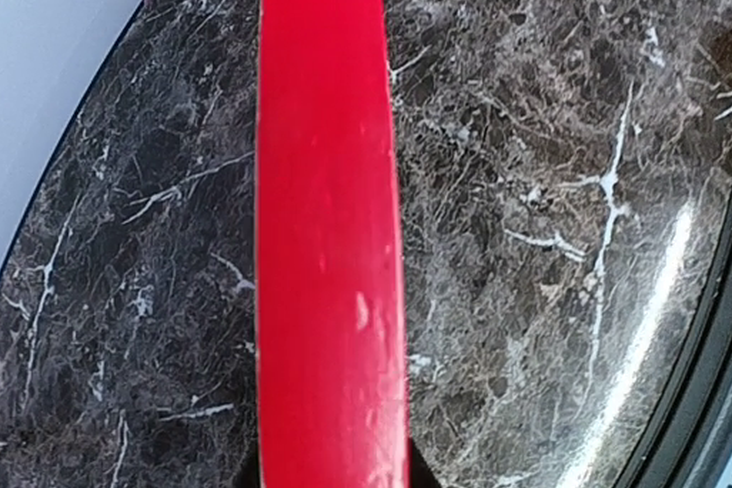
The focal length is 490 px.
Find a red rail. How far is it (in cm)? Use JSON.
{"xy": [323, 216], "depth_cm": 7.3}
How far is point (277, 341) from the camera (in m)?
0.07
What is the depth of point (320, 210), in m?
0.07
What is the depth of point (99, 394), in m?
0.46
